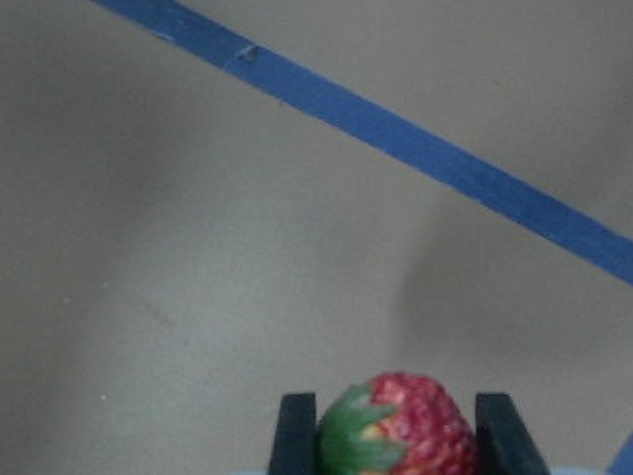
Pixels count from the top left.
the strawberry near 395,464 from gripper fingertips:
29 millimeters
